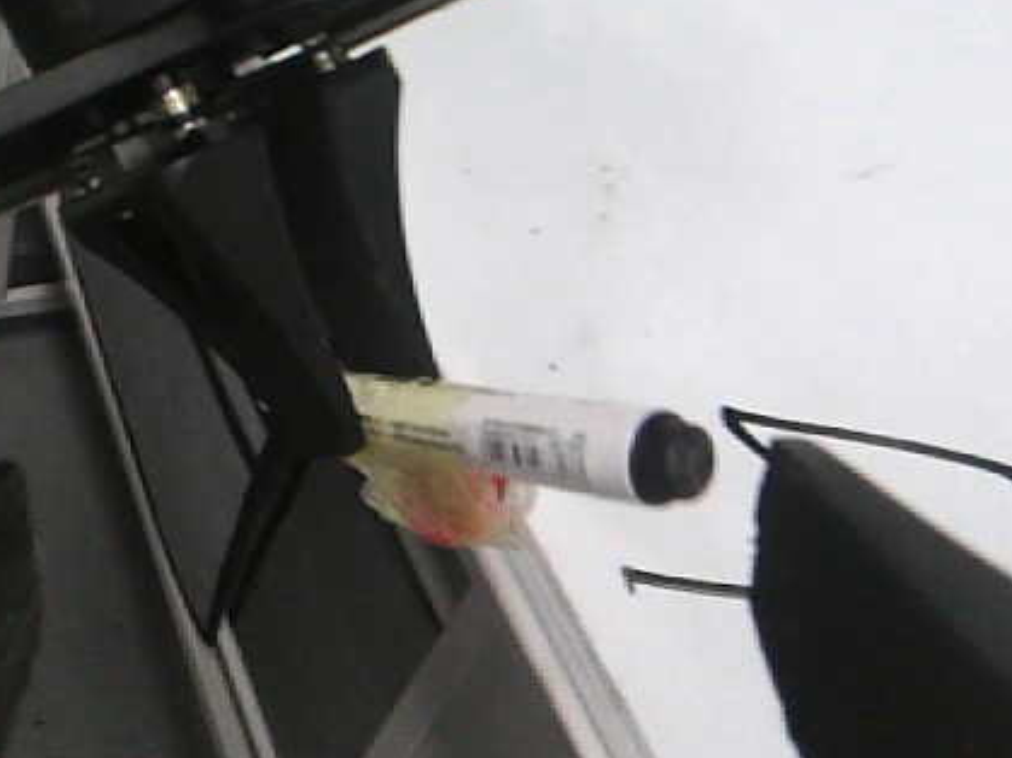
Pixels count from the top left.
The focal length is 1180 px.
Is the breadth of the marker smaller than 3 centimetres? Answer: yep
Jaw opening for the black cap? Use cm. Just the number. Answer: 1.3
In the actual world, the black cap at (670, 452) is how far from the marker at (595, 447)? Use cm. Just the number. Answer: 1.2
What's the depth to the marker? Use cm. Just the number. Answer: 18.8
